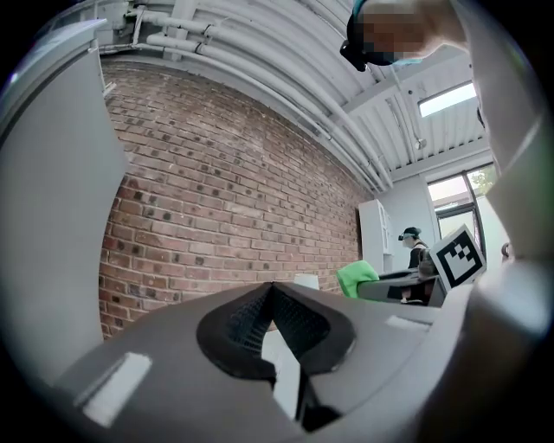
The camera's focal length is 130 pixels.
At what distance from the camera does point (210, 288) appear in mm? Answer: 545 millimeters
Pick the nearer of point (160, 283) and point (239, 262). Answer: Point (160, 283)
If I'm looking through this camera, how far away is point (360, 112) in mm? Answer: 1180 millimeters
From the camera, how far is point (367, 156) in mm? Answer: 1814 millimeters
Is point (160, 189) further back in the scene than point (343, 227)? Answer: Nope
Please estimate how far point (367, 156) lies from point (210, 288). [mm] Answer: 2644 millimeters
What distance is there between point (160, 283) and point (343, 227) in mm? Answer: 1593 millimeters
